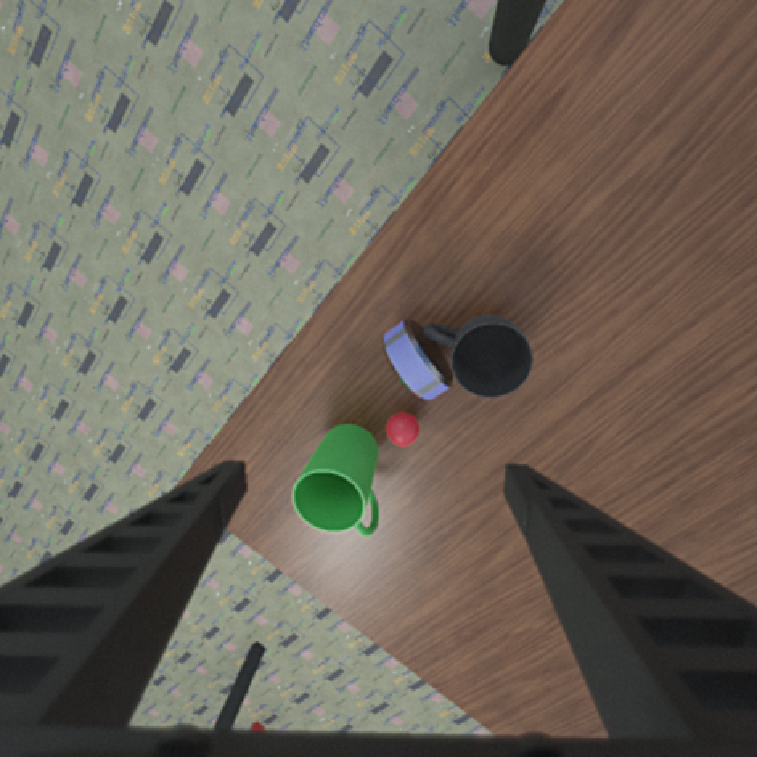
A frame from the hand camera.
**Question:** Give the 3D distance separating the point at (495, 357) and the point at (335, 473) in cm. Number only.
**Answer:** 25

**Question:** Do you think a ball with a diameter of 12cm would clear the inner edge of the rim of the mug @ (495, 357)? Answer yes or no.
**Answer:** no

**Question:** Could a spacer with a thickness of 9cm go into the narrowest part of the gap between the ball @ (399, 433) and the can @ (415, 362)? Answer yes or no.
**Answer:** no

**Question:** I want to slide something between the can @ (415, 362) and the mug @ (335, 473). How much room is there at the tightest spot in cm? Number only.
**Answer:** 10

